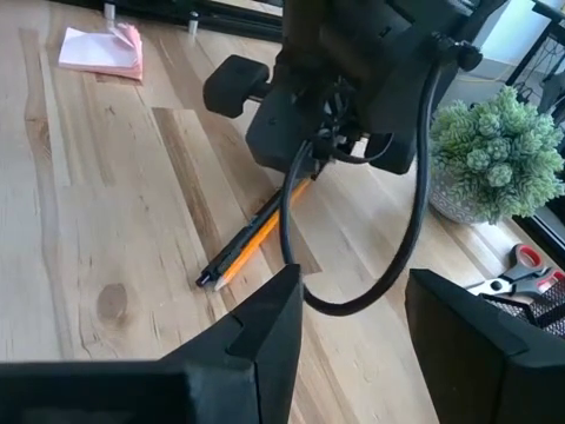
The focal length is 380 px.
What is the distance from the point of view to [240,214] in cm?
33.0

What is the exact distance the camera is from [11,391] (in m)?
0.04

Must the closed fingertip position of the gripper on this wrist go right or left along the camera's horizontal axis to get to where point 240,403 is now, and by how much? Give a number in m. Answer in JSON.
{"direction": "left", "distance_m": 0.028}

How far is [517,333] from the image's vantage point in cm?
6.1

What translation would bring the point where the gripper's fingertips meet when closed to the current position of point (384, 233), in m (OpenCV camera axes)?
(0.079, 0.003, 0.263)

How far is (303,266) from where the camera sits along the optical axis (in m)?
0.31

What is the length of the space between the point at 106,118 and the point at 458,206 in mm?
356

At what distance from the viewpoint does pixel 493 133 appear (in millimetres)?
334

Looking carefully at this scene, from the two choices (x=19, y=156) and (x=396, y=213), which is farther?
(x=396, y=213)

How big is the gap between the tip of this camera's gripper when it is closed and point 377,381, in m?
0.18

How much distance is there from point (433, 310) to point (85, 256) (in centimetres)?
24.1

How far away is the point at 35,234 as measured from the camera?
0.859ft

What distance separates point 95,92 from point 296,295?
379 mm

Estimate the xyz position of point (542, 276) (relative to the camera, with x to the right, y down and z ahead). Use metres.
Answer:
(0.286, 0.071, 0.388)

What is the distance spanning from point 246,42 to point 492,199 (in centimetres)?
43.8

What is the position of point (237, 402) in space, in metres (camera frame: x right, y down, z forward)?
(-0.006, 0.025, 0.051)

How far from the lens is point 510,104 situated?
343 millimetres

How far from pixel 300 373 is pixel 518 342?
204mm

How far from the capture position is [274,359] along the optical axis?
0.07m

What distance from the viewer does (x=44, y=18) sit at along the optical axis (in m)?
0.46

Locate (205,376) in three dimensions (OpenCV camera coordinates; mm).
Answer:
(-8, 17, 41)

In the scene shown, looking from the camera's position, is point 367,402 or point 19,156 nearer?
point 367,402

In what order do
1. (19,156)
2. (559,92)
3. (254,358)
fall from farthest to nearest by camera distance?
(559,92) → (19,156) → (254,358)

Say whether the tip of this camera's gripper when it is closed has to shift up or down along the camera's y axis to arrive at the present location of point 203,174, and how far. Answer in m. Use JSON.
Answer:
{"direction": "up", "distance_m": 0.052}

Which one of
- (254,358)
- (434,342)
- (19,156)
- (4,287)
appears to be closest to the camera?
(254,358)

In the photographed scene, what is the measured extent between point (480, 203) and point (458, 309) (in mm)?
332

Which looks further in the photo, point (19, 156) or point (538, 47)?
point (538, 47)
